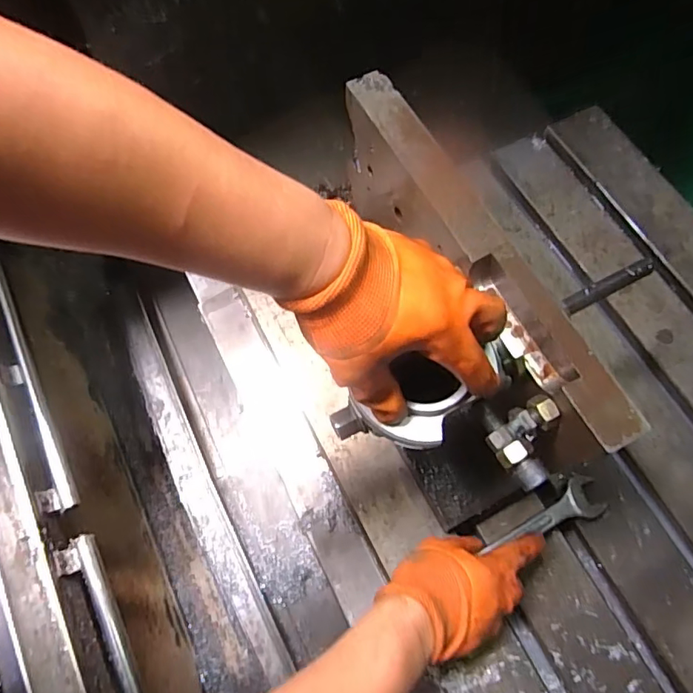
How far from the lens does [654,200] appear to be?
70.9 cm

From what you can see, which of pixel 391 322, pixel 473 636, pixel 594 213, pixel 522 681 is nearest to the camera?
pixel 391 322

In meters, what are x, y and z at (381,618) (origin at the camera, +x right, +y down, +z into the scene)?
(0.027, 0.211, 0.401)

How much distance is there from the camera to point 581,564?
1.892ft

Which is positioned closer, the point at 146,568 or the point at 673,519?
the point at 673,519

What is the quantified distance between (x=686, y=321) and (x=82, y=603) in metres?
0.862

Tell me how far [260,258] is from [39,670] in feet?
2.042

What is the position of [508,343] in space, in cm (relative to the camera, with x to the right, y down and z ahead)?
(13.1, -0.2, 41.9)

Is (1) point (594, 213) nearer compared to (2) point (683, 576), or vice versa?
(2) point (683, 576)

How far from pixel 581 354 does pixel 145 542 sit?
0.882m

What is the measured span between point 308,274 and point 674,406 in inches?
21.12

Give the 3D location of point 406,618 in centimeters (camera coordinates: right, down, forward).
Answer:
(4.7, 21.2, 40.4)

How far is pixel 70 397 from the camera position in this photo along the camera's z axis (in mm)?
1088

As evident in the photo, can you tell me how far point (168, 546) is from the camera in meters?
1.034

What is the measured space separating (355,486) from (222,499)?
1.261 ft

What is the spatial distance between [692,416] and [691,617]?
8.53 inches

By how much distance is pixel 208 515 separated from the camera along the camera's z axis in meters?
0.898

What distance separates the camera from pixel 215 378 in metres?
0.994

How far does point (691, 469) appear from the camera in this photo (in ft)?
1.907

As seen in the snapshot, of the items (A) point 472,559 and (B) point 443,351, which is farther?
(A) point 472,559

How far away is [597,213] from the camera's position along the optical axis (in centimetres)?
71.4

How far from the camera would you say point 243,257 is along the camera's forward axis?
258 millimetres

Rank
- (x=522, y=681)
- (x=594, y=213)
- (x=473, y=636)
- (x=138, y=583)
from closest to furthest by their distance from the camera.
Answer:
(x=473, y=636)
(x=522, y=681)
(x=594, y=213)
(x=138, y=583)
